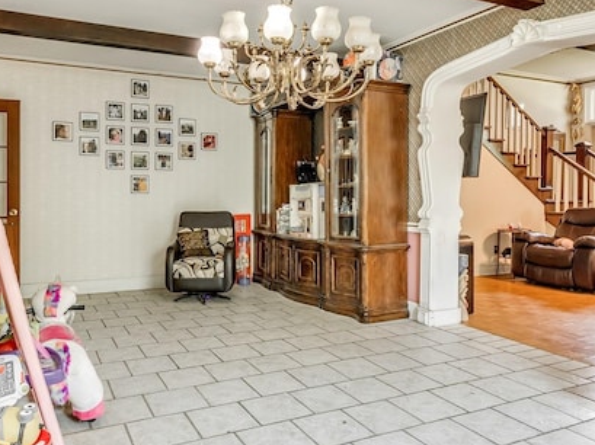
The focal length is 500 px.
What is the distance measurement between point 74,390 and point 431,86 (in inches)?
149

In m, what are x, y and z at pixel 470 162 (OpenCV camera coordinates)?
(1.88, -0.67, 5.58)

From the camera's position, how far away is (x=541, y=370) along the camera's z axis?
364cm

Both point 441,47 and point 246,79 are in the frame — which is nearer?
point 246,79

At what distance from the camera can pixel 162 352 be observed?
3752 millimetres

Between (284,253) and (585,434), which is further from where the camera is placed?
(284,253)

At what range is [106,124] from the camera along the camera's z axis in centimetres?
575

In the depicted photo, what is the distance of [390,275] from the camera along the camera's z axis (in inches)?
192

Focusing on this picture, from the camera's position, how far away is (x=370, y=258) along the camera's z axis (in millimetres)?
4769

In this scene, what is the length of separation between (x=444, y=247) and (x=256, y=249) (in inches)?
104

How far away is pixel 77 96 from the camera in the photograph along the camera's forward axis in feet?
18.3

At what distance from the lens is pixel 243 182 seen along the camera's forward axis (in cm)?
665

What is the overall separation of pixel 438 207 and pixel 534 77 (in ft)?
16.6

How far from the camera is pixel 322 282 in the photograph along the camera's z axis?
5232 mm

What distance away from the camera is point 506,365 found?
3.70m

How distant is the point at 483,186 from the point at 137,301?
5.16 metres

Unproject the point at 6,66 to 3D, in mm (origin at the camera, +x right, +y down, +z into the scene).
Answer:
(-3240, -1739, 5214)

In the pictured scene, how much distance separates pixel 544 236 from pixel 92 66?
632 centimetres

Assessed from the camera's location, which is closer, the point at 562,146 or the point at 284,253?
the point at 284,253

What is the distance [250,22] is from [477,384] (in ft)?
10.9

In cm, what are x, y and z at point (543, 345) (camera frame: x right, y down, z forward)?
(197, 99, 424)

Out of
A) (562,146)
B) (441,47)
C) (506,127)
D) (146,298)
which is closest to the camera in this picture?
(441,47)

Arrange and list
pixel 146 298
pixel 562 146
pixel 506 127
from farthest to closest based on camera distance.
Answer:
pixel 562 146 → pixel 506 127 → pixel 146 298
